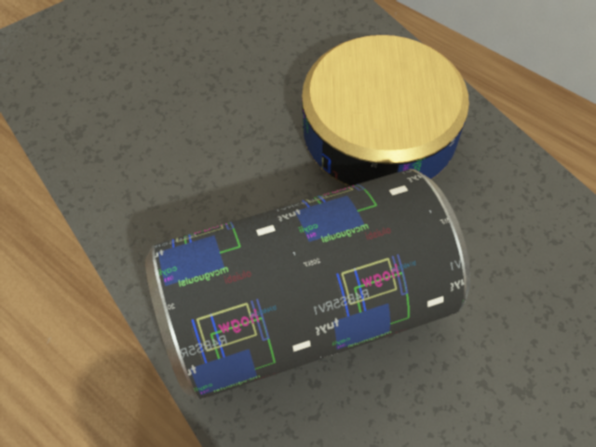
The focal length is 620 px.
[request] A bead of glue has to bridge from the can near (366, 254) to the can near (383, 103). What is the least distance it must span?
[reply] about 0.013 m
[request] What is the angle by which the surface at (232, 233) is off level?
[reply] about 30°
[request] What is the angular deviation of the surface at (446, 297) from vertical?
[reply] about 21°
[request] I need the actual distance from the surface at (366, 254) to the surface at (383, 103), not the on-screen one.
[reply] about 0.105 m
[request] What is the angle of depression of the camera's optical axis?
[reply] about 60°
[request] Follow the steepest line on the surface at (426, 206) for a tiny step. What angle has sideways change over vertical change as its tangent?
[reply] about 90°
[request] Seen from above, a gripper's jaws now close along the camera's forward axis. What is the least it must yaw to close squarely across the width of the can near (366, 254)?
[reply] about 19°
